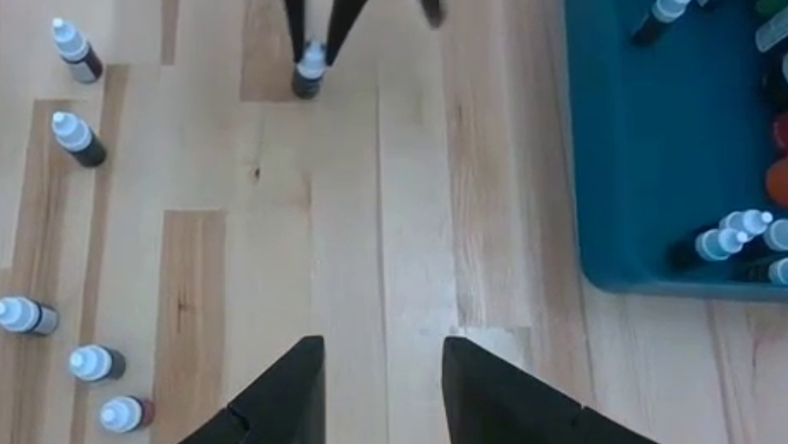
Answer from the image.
Distance from the claw tips to the white bottle cap near (124, 412) is estimated at 213 millimeters.
